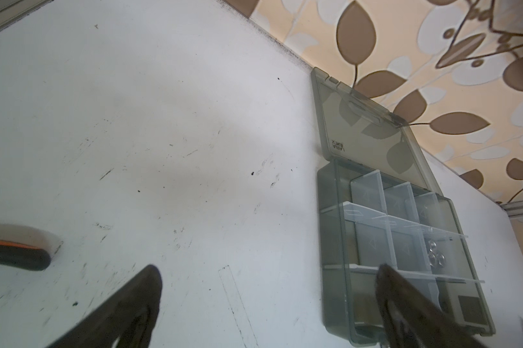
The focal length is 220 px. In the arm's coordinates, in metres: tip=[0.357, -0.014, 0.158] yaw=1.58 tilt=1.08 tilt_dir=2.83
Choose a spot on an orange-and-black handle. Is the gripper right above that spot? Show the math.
Orange-and-black handle: at (24, 256)
Spot straight below the gripper: (191, 283)
Offset right in the image ≈ -0.120 m
Offset up in the image ≈ 0.015 m
Image right, in the arm's axes = (cos(yaw), sin(yaw)) = (cos(1.58), sin(1.58)) = (-0.009, 1.000)
Image up, in the arm's axes = (-sin(yaw), cos(yaw)) = (-1.000, -0.009)
Move = offset right × image right + offset up × image up = -0.120 × (-0.009, 1.000) + 0.015 × (-1.000, -0.009) = (-0.014, -0.120) m
New position = tip + move = (0.357, -0.014) + (-0.014, -0.120) = (0.343, -0.134) m
Distance to move = √((-0.014)² + (-0.120)²) = 0.121 m
Lined up (within 0.02 m)? 0.121 ≥ 0.02, so no
